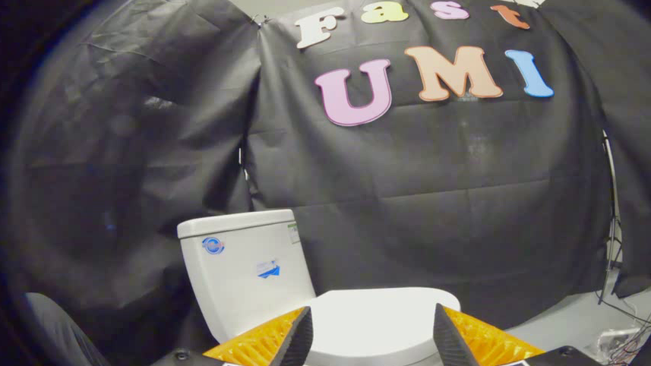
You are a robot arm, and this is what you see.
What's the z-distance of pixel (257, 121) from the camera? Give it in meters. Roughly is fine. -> ~1.07 meters
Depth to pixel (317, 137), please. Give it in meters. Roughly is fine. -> ~0.97 meters
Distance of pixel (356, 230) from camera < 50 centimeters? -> nope
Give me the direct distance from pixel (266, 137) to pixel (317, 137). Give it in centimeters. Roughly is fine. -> ~24 centimeters
